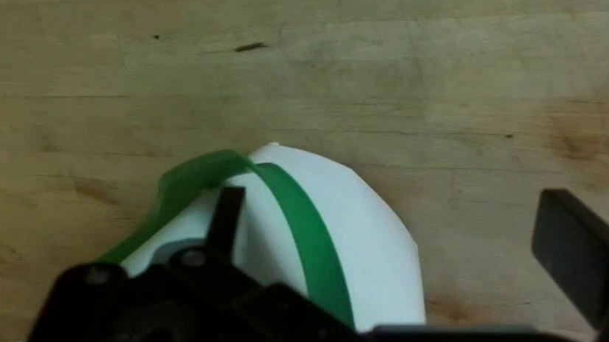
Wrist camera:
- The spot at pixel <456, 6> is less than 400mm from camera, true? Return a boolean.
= True
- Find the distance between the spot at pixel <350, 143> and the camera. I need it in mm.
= 348
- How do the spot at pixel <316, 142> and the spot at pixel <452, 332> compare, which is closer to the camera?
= spot at pixel <452, 332>
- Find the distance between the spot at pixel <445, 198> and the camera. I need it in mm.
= 347
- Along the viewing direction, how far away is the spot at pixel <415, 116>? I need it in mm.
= 327
